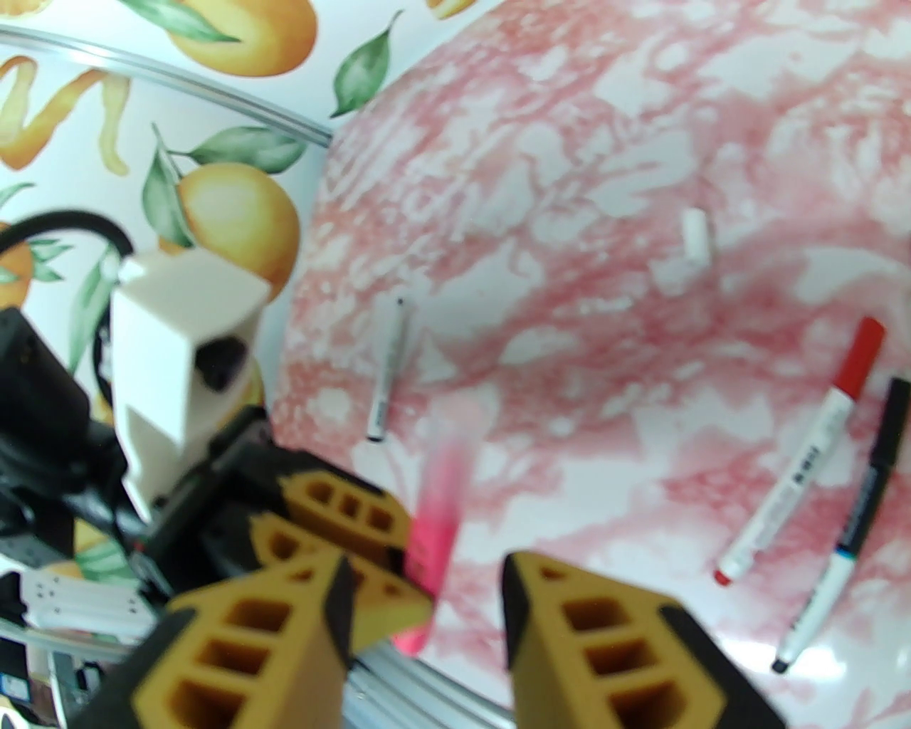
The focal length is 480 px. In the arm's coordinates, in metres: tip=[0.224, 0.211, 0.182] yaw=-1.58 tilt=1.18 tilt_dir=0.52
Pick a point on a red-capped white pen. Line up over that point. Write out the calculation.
Red-capped white pen: at (803, 463)
Where the gripper would land: (709, 533)
Gap right in the picture ≈ 0.058 m
Gap up in the picture ≈ 0.022 m
Picture right, in the arm's axes = (cos(yaw), sin(yaw)) = (cos(-1.58), sin(-1.58)) = (-0.009, -1.000)
Picture up, in the arm's axes = (-sin(yaw), cos(yaw)) = (1.000, -0.009)
Move = gap right * picture right + gap up * picture up = 0.058 * (-0.009, -1.000) + 0.022 * (1.000, -0.009) = (0.021, -0.058) m
New position = tip + move = (0.224, 0.211) + (0.021, -0.058) = (0.245, 0.153) m
Length of the move = sqrt(0.021^2 + (-0.058)^2) = 0.062 m
Lined up before the move (within 0.02 m)? 0.062 >= 0.02, so no
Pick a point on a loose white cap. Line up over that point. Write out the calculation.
Loose white cap: at (695, 239)
Where the gripper would land: (709, 533)
Gap right in the picture ≈ 0.032 m, after correcting for the viewing angle (in raw pixels, the point is left of the landing spot)
Gap up in the picture ≈ 0.152 m
Picture right, in the arm's axes = (cos(yaw), sin(yaw)) = (cos(-1.58), sin(-1.58)) = (-0.009, -1.000)
Picture up, in the arm's axes = (-sin(yaw), cos(yaw)) = (1.000, -0.009)
Move = gap right * picture right + gap up * picture up = 0.032 * (-0.009, -1.000) + 0.152 * (1.000, -0.009) = (0.152, -0.033) m
New position = tip + move = (0.224, 0.211) + (0.152, -0.033) = (0.376, 0.178) m
Length of the move = sqrt(0.152^2 + (-0.033)^2) = 0.156 m
Lined up before the move (within 0.02 m)? 0.156 >= 0.02, so no
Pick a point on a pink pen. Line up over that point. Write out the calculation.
Pink pen: at (440, 492)
Where the gripper would land: (709, 533)
Gap right in the picture ≈ -0.018 m
Gap up in the picture ≈ 0.023 m
Picture right, in the arm's axes = (cos(yaw), sin(yaw)) = (cos(-1.58), sin(-1.58)) = (-0.009, -1.000)
Picture up, in the arm's axes = (-sin(yaw), cos(yaw)) = (1.000, -0.009)
Move = gap right * picture right + gap up * picture up = -0.018 * (-0.009, -1.000) + 0.023 * (1.000, -0.009) = (0.023, 0.018) m
New position = tip + move = (0.224, 0.211) + (0.023, 0.018) = (0.247, 0.229) m
Length of the move = sqrt(0.023^2 + 0.018^2) = 0.029 m
Lined up before the move (within 0.02 m)? 0.029 >= 0.02, so no
